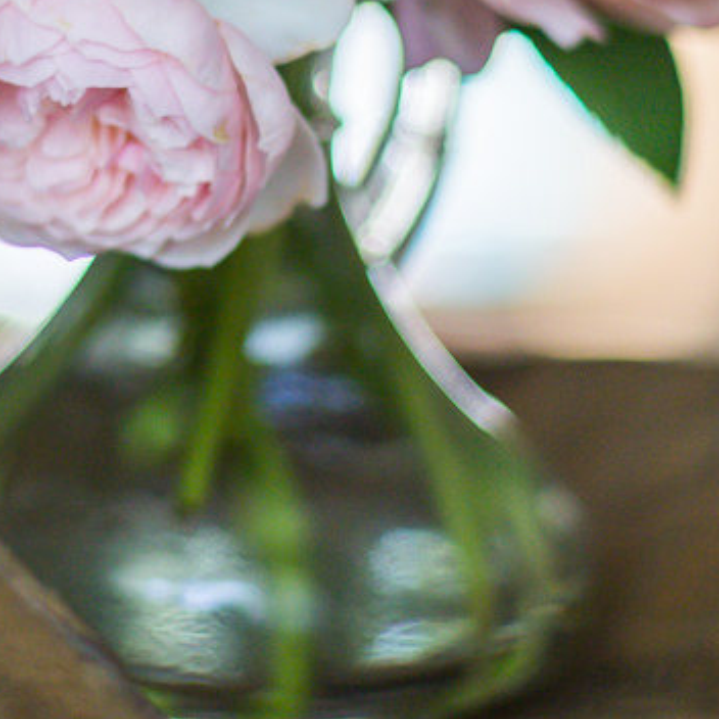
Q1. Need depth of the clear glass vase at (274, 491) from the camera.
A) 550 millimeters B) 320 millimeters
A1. A)

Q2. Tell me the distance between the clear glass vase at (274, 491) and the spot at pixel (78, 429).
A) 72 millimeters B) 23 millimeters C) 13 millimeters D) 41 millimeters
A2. D)

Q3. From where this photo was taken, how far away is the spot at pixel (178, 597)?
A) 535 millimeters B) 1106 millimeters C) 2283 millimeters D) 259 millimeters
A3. A)

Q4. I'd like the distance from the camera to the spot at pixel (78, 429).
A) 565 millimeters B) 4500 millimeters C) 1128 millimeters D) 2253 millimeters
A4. A)

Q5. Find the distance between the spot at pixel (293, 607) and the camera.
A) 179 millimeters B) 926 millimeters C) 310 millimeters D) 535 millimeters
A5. D)

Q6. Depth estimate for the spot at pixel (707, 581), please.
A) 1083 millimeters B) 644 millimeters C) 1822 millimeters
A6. B)

